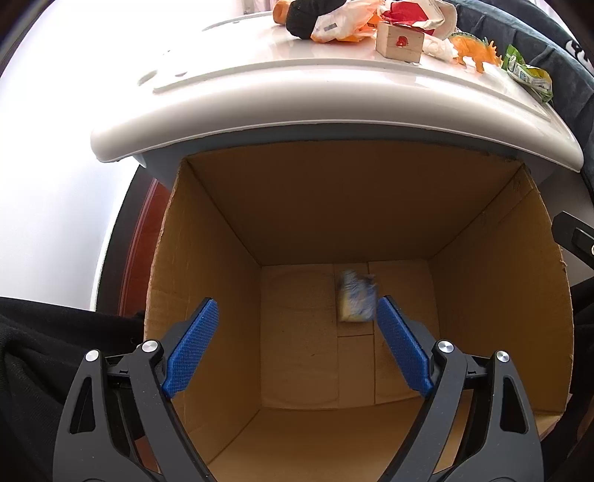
What's the distance from my viewpoint to pixel (284, 126), in inches? A rough figure will do. Don't use digits.

six inches

how far away is pixel (256, 260) from the camera in this shot
Give it in inches. A rough figure will do. Don't use digits.

sixteen inches

Tell me how far into the scene pixel (163, 181) sits, measured from the camera. Give it in inches. A rough figure will do. Don't use digits.

eight inches

